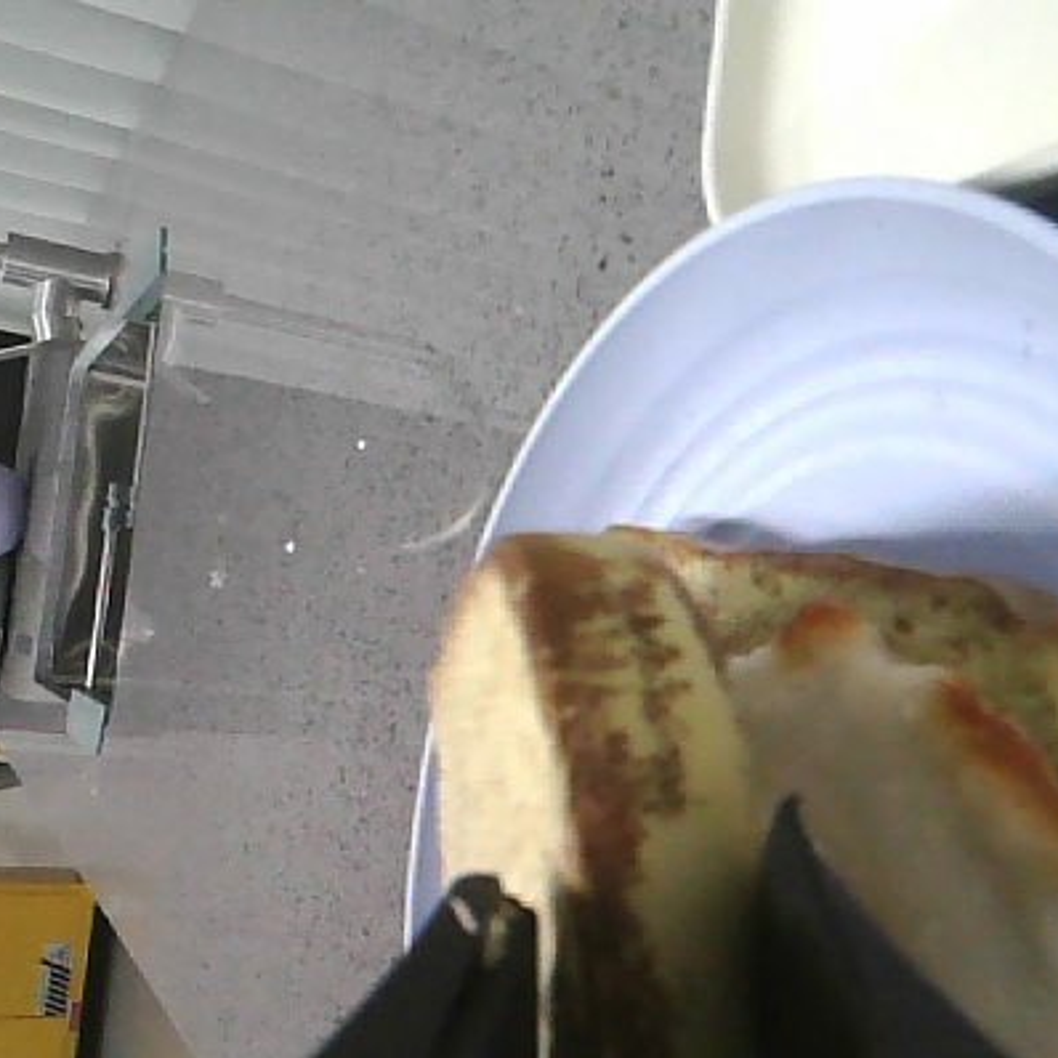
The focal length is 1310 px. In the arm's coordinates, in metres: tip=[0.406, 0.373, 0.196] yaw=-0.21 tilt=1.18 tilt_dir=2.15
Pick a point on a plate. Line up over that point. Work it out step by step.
Plate: at (891, 370)
Spot straight below the gripper: (954, 978)
Offset right in the picture ≈ -0.027 m
Offset up in the picture ≈ 0.091 m
Picture right, in the arm's axes = (cos(yaw), sin(yaw)) = (cos(-0.21), sin(-0.21)) = (0.978, -0.208)
Picture up, in the arm's axes = (-sin(yaw), cos(yaw)) = (0.208, 0.978)
Move = offset right × picture right + offset up × picture up = -0.027 × (0.978, -0.208) + 0.091 × (0.208, 0.978) = (-0.007, 0.095) m
New position = tip + move = (0.406, 0.373) + (-0.007, 0.095) = (0.399, 0.468) m
Length of the move = √((-0.007)² + 0.095²) = 0.095 m
Already lined up (within 0.02 m)? 0.095 ≥ 0.02, so no
